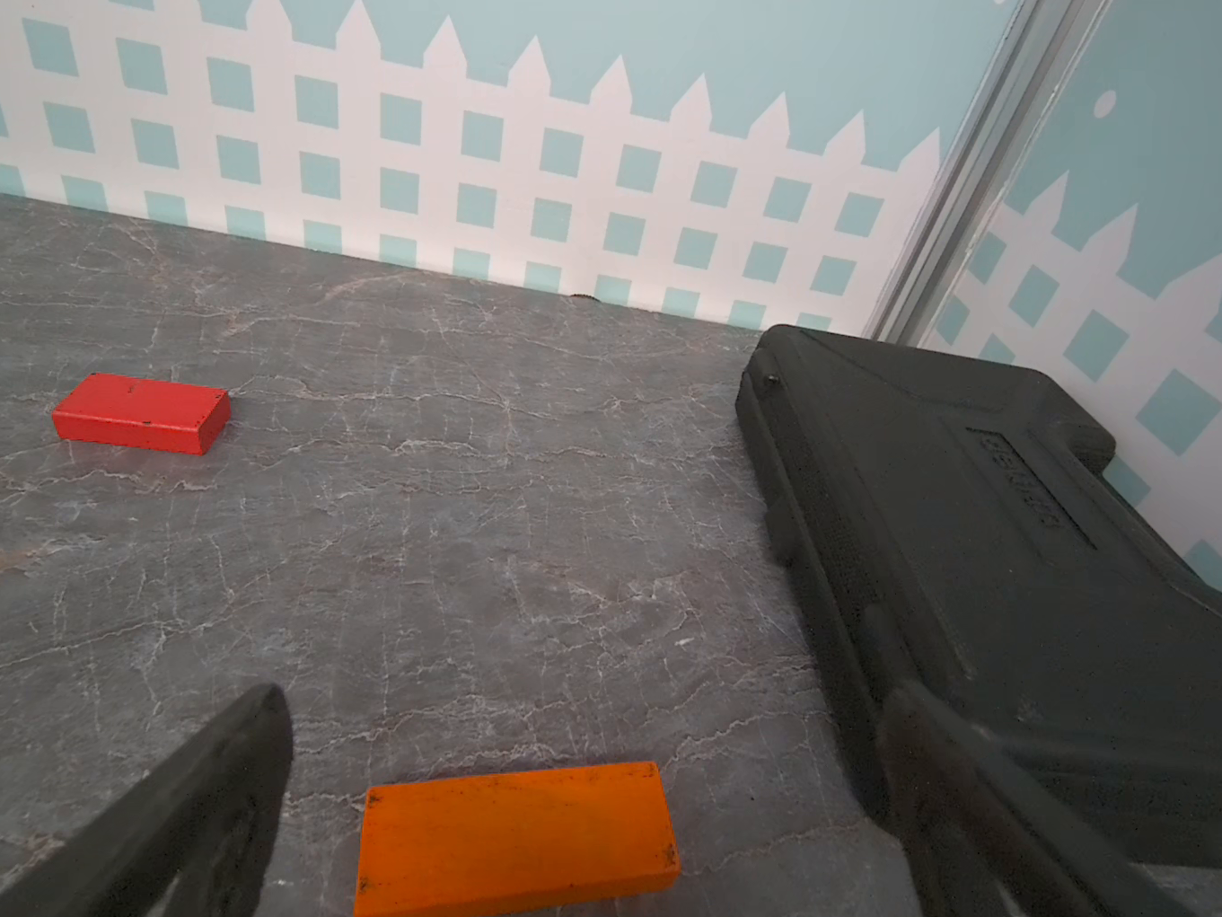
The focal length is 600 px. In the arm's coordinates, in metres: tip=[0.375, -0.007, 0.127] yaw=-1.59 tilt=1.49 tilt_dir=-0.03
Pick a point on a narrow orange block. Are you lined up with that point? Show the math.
Narrow orange block: pixel (514, 842)
Where the gripper would land, going straight down: below the picture
Offset right in the picture ≈ -0.004 m
Offset up in the picture ≈ 0.028 m
Picture right, in the arm's axes = (cos(yaw), sin(yaw)) = (cos(-1.59), sin(-1.59)) = (-0.019, -1.000)
Picture up, in the arm's axes = (-sin(yaw), cos(yaw)) = (1.000, -0.019)
Move = offset right * picture right + offset up * picture up = -0.004 * (-0.019, -1.000) + 0.028 * (1.000, -0.019) = (0.028, 0.003) m
New position = tip + move = (0.375, -0.007) + (0.028, 0.003) = (0.403, -0.004) m
Length of the move = sqrt(0.028^2 + 0.003^2) = 0.028 m
Lined up (within 0.02 m)? 0.028 >= 0.02, so no
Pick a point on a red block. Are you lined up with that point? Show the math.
Red block: pixel (125, 411)
Where the gripper would land, going straight down: below the picture
Offset right in the picture ≈ -0.195 m
Offset up in the picture ≈ 0.168 m
Picture right, in the arm's axes = (cos(yaw), sin(yaw)) = (cos(-1.59), sin(-1.59)) = (-0.019, -1.000)
Picture up, in the arm's axes = (-sin(yaw), cos(yaw)) = (1.000, -0.019)
Move = offset right * picture right + offset up * picture up = -0.195 * (-0.019, -1.000) + 0.168 * (1.000, -0.019) = (0.172, 0.192) m
New position = tip + move = (0.375, -0.007) + (0.172, 0.192) = (0.547, 0.185) m
Length of the move = sqrt(0.172^2 + 0.192^2) = 0.258 m
Lined up (within 0.02 m)? 0.258 >= 0.02, so no
